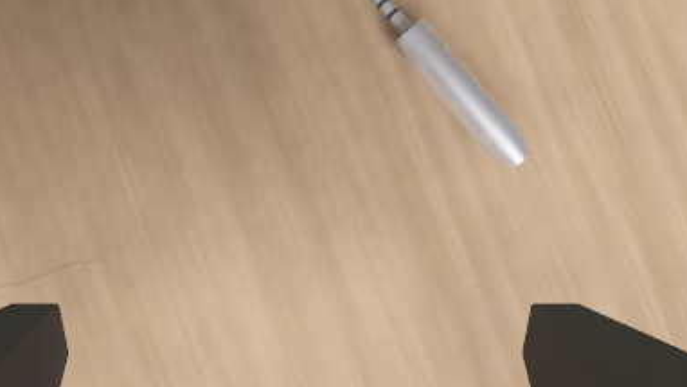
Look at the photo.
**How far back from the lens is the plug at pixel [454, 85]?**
I'd say 16.6 cm.

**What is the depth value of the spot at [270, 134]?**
Roughly 16.7 cm from the viewpoint.

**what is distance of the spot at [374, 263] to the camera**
Roughly 16.7 cm.

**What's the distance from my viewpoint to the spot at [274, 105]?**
Roughly 16.8 cm from the viewpoint.

